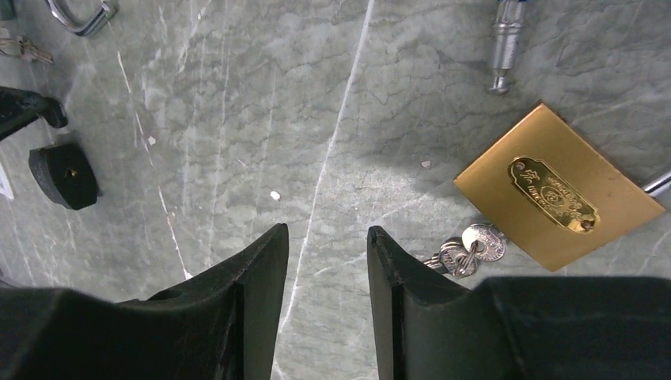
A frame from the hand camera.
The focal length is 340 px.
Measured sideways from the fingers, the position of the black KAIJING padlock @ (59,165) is 233 mm left.
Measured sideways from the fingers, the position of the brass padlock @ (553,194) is 85 mm right.
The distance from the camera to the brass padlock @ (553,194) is 127 mm.
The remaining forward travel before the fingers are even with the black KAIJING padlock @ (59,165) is 117 mm.
